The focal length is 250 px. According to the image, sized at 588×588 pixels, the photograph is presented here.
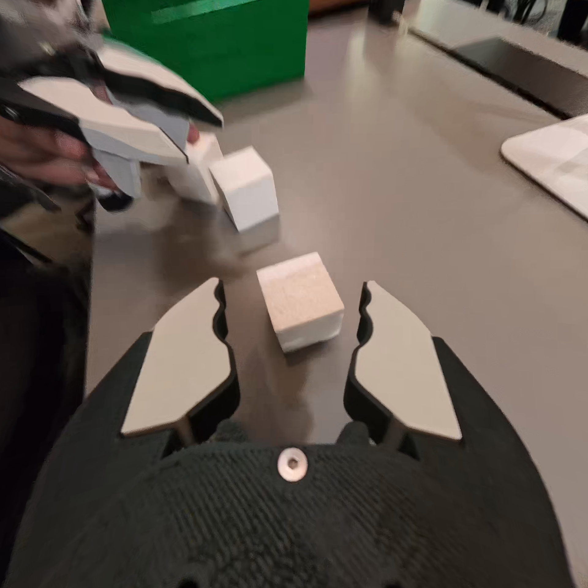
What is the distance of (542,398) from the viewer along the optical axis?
0.546 ft

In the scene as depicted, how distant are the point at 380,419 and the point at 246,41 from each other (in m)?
0.49

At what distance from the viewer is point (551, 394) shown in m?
0.17

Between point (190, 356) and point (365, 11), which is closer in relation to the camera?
point (190, 356)

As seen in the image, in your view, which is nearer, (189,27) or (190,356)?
(190,356)

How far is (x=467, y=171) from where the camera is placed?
27.9cm

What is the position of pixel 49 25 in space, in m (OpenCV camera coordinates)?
(-0.168, -0.184, 0.169)

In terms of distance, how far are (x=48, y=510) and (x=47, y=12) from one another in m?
1.08

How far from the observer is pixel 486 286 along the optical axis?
0.21 metres

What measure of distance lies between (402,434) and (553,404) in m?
0.18

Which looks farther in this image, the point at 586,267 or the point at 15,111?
the point at 586,267

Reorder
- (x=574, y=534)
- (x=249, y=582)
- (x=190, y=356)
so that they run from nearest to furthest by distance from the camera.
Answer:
1. (x=249, y=582)
2. (x=190, y=356)
3. (x=574, y=534)

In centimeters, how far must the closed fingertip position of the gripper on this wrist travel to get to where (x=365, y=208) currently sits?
16.5

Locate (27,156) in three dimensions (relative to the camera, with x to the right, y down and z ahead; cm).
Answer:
(-21.3, -10.9, 19.7)

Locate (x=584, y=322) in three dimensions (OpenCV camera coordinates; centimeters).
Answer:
(22.1, 2.2, 18.8)

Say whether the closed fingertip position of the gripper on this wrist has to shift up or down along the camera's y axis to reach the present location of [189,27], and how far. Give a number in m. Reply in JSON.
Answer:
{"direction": "up", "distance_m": 0.337}

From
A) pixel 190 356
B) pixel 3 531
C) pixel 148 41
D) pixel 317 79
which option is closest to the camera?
pixel 190 356

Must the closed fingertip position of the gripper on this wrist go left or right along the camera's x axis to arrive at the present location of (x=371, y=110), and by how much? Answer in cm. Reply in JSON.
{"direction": "right", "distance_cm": 11.1}

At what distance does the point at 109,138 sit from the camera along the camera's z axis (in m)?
0.14

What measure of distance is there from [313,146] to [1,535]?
474mm

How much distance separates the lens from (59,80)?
0.494 feet

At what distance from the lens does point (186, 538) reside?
0.04 m

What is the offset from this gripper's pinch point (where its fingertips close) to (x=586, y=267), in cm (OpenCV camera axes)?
(25.0, -1.6, 6.5)

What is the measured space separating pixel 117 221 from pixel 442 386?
34.4 cm

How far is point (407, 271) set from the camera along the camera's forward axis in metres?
0.22

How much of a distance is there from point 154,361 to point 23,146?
238 millimetres

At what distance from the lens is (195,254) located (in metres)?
0.25
